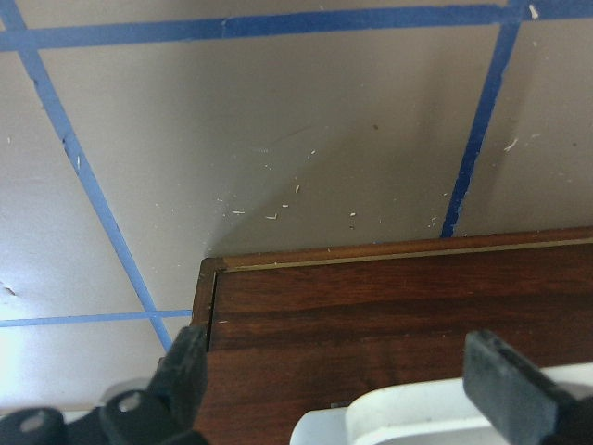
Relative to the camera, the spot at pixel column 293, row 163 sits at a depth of 27 centimetres.
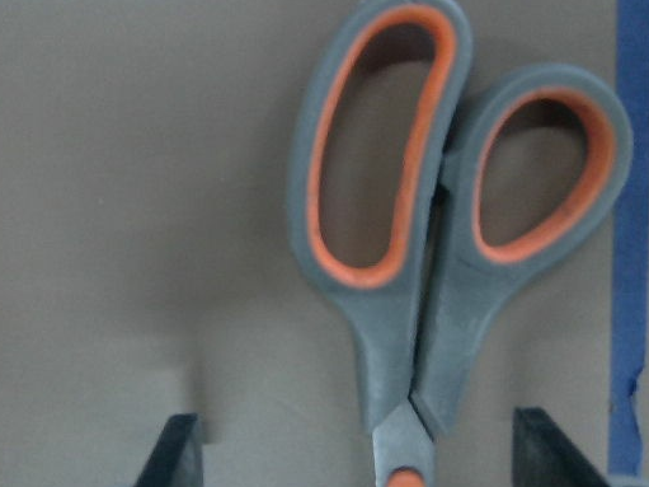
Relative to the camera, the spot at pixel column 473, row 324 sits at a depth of 15 centimetres.
